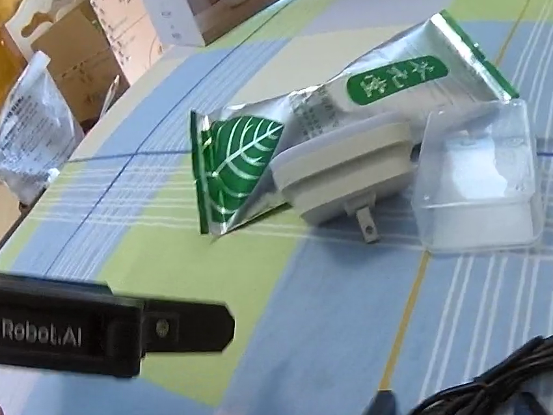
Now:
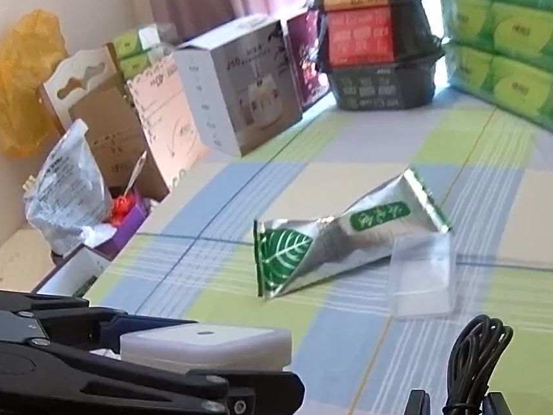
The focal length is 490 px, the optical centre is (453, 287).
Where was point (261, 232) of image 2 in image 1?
[205, 130]
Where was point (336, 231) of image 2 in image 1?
[323, 107]
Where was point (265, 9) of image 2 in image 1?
out of view
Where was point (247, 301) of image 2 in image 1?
[188, 240]
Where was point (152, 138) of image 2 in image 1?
[124, 59]
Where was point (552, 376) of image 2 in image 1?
out of view
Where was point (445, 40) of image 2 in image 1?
out of view
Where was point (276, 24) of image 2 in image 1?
out of view
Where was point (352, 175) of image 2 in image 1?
[354, 44]
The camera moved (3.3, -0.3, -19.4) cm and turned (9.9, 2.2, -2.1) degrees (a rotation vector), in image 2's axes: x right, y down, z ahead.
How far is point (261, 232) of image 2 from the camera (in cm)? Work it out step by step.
In image 1: (205, 130)
Lens distortion: too large to triangulate
Estimated depth ≈ 46.8 cm
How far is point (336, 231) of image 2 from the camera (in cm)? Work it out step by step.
In image 1: (323, 107)
Lens distortion: too large to triangulate
Estimated depth ≈ 44.8 cm
